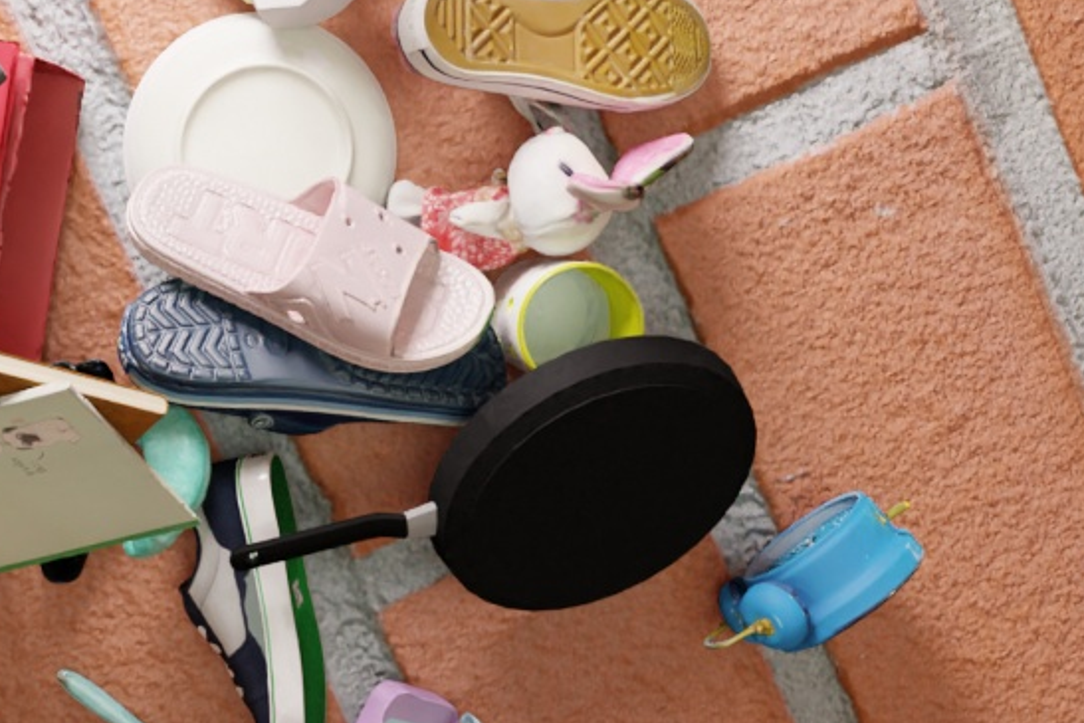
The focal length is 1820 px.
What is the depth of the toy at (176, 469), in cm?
117.4
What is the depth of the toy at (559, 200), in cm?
117.0
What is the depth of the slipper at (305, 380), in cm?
118.2
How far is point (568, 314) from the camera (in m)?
1.15
